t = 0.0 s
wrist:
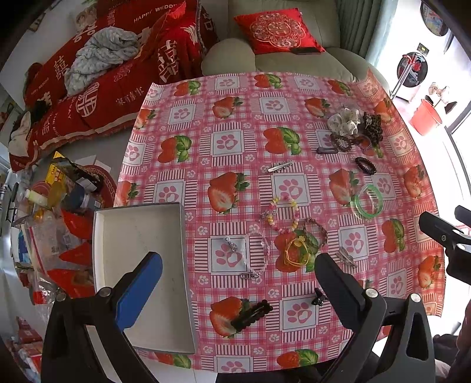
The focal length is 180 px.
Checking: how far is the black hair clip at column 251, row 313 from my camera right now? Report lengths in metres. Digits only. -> 0.285
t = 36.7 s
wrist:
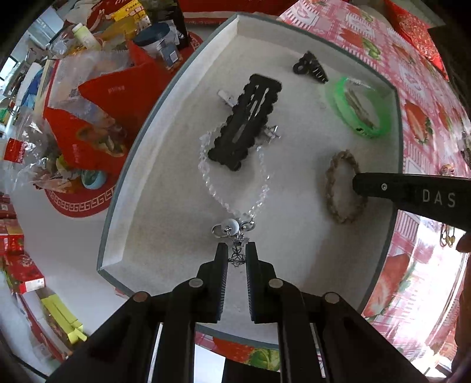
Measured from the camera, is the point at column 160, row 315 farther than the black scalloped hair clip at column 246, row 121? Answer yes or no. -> no
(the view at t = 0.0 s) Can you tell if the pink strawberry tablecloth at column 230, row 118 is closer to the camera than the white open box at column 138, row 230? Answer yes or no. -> no
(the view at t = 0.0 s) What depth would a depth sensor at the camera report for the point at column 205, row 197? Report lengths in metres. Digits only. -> 0.365
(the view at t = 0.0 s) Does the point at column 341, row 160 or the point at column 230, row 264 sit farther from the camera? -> point at column 341, row 160
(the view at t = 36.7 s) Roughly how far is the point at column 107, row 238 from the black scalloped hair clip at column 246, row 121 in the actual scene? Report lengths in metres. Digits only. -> 0.137
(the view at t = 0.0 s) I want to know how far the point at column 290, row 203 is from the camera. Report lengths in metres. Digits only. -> 0.345
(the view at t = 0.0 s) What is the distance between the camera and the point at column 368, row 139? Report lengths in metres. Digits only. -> 0.378
